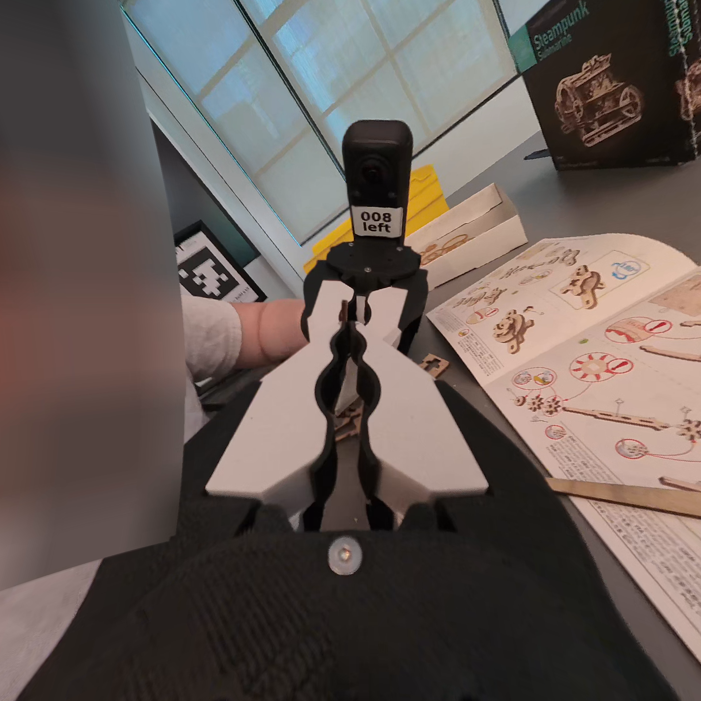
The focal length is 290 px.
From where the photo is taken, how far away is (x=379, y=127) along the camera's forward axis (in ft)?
0.603

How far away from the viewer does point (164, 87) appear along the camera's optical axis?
2299 millimetres

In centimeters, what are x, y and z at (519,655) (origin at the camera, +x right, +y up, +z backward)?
(2.3, -4.1, -4.0)

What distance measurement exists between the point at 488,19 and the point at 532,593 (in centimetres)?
342.9

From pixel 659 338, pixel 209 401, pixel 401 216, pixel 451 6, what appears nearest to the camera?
pixel 659 338

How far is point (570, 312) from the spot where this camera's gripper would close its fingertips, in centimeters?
15.7

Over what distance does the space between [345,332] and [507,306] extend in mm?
162

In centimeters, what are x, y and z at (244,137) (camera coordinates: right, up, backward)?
(-91.0, 183.0, -253.1)

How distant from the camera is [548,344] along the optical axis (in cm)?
19.8

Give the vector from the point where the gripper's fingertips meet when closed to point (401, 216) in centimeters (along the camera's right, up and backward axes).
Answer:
(4.1, 9.0, -7.4)

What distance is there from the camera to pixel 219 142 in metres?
2.485

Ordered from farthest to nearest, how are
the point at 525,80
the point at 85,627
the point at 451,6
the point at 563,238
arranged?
1. the point at 451,6
2. the point at 525,80
3. the point at 563,238
4. the point at 85,627

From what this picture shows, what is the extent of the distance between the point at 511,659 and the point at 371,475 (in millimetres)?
38

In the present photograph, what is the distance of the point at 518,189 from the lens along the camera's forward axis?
1.498 ft

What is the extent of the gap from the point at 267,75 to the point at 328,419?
322.4cm

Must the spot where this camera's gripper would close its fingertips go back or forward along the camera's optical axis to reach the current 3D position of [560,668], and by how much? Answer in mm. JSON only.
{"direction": "back", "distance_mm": 114}

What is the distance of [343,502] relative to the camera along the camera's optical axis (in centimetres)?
20.6

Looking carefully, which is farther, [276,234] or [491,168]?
[276,234]

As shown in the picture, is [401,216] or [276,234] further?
[276,234]

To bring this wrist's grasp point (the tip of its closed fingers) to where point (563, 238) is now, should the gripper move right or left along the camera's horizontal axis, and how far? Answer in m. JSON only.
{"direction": "right", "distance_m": 0.200}

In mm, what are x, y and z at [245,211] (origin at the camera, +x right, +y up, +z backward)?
(-963, 1278, -2699)

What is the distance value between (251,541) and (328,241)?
2.434 feet

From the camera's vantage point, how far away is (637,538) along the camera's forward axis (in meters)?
0.109

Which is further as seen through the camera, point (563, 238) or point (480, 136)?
point (480, 136)

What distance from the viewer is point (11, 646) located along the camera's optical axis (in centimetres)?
19.0

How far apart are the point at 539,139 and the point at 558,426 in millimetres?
701

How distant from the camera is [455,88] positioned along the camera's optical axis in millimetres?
2369
